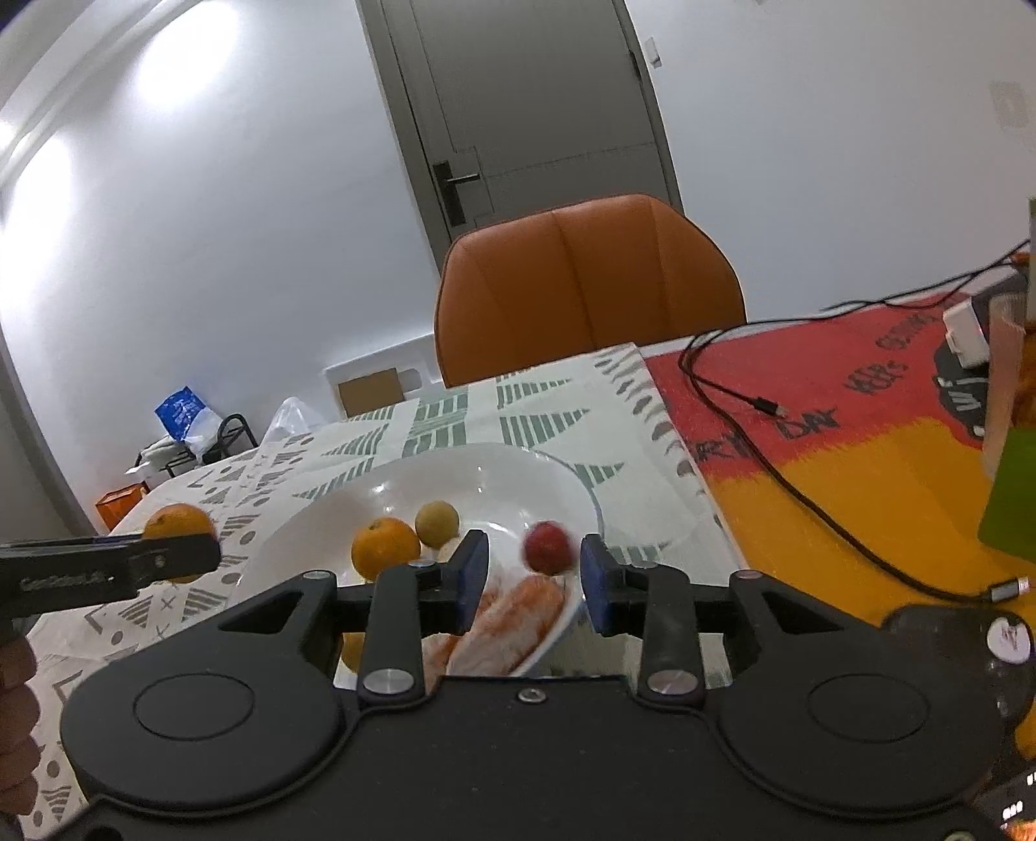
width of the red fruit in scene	2 cm
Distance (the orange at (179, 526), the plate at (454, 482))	16 cm
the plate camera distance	29 cm
